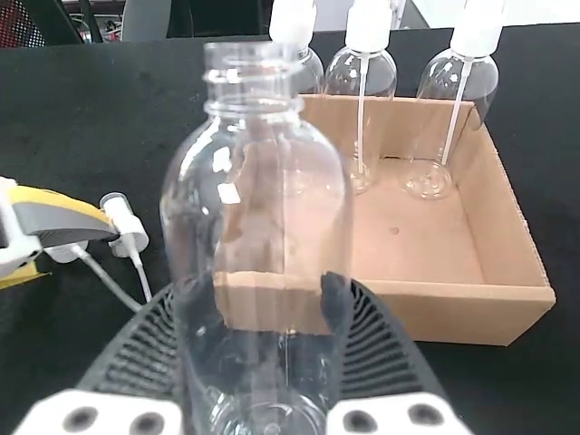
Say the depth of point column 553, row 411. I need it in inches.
Around 7.5 inches
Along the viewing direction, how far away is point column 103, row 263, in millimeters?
Around 245 millimeters
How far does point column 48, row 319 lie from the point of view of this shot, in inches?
Around 8.9 inches
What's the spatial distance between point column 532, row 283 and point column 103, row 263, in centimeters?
Around 22.6 centimeters
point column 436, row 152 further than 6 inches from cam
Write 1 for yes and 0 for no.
1
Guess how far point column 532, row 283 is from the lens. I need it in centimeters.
Around 18.5 centimeters
